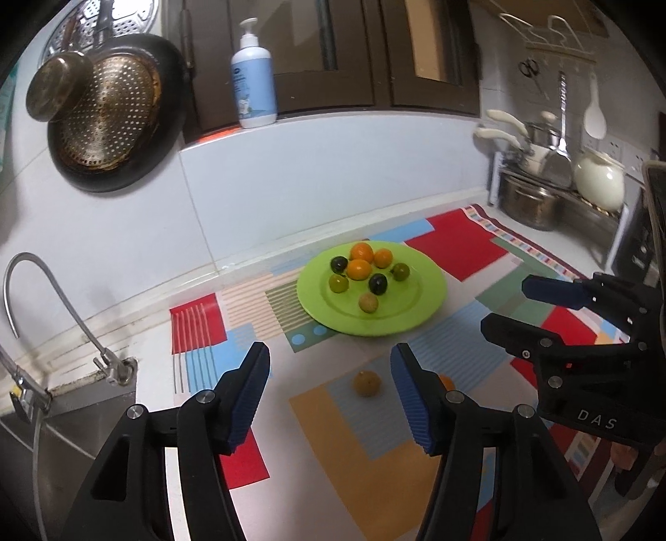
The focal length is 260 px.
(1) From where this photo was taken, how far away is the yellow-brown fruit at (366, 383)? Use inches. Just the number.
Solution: 9
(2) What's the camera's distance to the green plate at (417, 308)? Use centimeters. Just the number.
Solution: 32
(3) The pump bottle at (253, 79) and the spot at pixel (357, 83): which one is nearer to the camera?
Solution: pump bottle at (253, 79)
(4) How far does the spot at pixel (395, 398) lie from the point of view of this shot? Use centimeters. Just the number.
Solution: 24
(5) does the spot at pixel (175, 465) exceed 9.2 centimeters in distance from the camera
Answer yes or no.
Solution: yes
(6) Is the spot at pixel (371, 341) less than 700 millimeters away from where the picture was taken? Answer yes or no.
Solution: yes
